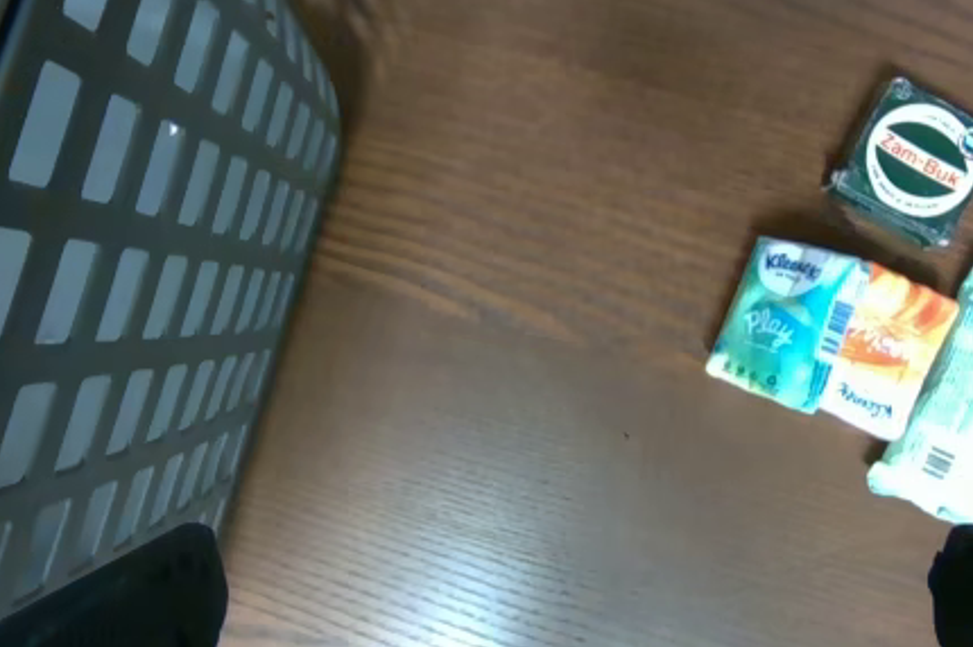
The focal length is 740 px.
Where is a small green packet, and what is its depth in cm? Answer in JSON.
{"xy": [924, 148], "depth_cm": 35.8}
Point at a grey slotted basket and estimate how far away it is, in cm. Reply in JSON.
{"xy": [59, 372], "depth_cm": 18.9}
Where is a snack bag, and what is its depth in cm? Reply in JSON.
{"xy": [965, 464], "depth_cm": 34.7}
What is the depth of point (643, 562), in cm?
37.8
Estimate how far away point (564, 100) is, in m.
0.387
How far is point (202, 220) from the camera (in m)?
0.245
